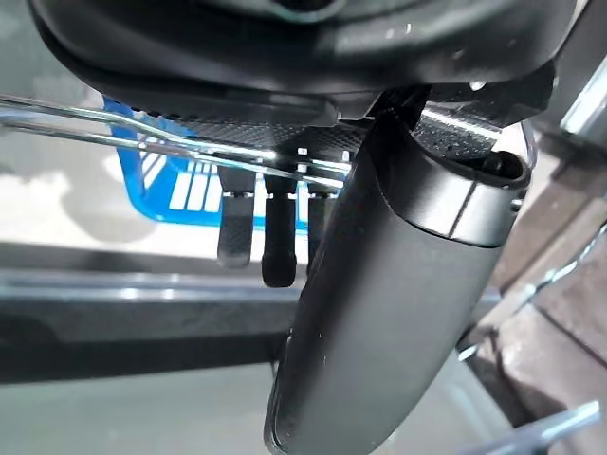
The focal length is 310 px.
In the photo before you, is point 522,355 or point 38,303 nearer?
point 38,303

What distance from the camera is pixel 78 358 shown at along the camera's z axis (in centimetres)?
68.9

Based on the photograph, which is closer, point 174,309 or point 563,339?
point 174,309

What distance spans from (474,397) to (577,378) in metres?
0.366

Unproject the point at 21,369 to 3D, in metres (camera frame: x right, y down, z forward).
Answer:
(-0.619, 0.316, 0.657)

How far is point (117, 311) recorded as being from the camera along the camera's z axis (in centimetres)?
64.4

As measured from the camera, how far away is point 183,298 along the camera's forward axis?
681 millimetres

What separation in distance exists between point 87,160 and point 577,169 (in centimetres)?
137.9

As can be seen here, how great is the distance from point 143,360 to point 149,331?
115 millimetres

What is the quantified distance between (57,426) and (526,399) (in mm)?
1521

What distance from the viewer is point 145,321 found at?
68.5 cm

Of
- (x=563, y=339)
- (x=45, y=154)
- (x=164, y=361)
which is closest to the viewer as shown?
(x=45, y=154)

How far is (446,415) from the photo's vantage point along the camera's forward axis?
3.382 ft

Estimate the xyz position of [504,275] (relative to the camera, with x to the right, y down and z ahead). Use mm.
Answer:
(746, 202, 1170)

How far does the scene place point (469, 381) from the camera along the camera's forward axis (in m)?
1.194

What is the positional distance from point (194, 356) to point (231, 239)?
0.790 metres

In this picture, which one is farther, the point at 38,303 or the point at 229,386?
the point at 229,386

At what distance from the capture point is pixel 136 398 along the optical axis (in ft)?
2.478

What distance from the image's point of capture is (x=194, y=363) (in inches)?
32.66

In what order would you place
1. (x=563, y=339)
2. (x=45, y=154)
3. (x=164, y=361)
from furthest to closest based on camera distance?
(x=563, y=339)
(x=164, y=361)
(x=45, y=154)

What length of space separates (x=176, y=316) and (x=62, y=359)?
25.9 cm

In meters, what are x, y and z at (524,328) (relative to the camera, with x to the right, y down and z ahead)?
(0.889, 0.438, 1.261)

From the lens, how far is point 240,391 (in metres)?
0.863
